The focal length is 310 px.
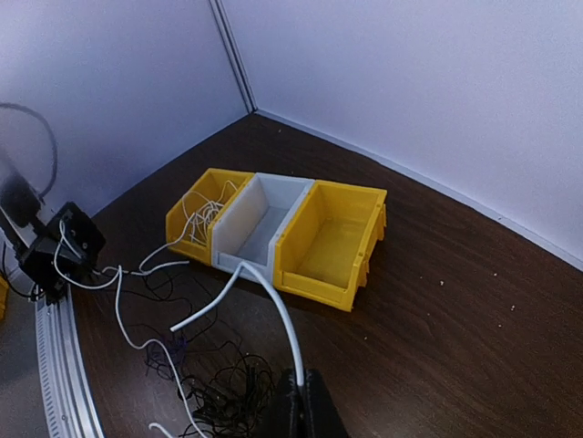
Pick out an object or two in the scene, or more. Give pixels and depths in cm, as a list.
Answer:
- yellow bin (228, 182): 59.7 cm

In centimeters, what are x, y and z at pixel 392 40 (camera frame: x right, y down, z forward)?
(16.1, -29.5, 44.5)

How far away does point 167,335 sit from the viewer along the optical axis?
17.50 inches

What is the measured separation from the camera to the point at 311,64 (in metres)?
0.649

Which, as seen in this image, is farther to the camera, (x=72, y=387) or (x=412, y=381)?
(x=72, y=387)

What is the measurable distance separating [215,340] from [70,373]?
313mm

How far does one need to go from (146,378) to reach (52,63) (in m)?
0.775

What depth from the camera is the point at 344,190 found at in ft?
1.557

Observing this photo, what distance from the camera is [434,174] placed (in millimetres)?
558

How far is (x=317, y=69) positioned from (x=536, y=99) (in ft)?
1.537

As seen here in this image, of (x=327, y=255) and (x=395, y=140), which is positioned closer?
(x=327, y=255)

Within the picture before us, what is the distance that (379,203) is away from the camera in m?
0.437

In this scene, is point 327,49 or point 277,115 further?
point 277,115

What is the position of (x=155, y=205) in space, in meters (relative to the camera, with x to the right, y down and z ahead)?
(-0.348, -0.027, 0.712)

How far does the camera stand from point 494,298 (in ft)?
1.186

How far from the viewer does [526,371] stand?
0.279 meters

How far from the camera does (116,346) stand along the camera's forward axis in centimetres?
44.3

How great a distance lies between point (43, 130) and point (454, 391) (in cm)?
102.6
